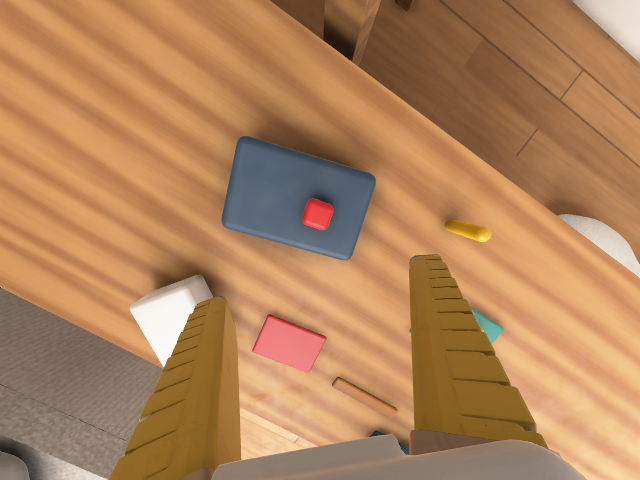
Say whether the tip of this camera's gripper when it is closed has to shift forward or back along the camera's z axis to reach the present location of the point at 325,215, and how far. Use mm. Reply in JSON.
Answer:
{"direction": "forward", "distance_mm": 122}

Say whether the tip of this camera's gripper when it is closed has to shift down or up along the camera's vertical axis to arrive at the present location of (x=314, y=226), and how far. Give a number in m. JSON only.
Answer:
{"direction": "up", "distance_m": 0.053}

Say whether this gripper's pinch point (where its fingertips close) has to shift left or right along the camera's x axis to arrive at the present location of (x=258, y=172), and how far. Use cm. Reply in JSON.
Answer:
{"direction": "left", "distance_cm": 7.5}

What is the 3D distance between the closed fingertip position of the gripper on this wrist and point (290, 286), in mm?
227

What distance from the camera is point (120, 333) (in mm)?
398

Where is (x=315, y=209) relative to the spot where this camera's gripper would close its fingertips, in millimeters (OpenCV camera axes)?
(-5, -73, 121)

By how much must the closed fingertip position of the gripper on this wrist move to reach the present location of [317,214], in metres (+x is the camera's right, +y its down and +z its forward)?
(-0.003, -0.067, 0.122)

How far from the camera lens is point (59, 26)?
1.001ft

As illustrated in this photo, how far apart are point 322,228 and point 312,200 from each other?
0.035m

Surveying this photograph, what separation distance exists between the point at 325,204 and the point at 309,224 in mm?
31

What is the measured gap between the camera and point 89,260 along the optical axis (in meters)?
0.371

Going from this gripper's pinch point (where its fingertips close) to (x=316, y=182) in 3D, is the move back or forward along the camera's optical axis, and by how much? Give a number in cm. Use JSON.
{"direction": "forward", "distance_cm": 13.1}

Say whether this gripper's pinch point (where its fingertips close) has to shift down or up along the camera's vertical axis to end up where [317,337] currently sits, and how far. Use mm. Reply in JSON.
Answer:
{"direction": "down", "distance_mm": 122}

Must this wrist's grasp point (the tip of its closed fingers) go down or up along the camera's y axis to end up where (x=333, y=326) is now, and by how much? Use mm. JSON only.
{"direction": "down", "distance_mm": 106}

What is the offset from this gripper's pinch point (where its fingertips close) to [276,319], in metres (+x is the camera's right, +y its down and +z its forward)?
(-0.070, 0.090, 0.223)

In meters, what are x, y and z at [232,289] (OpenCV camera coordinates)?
(-0.139, 0.079, 0.383)

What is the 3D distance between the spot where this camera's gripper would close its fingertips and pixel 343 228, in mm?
156

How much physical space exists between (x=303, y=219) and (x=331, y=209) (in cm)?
3.6

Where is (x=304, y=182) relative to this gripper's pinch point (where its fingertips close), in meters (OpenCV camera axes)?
(-0.019, -0.108, 0.131)

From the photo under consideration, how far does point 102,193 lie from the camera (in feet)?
1.147
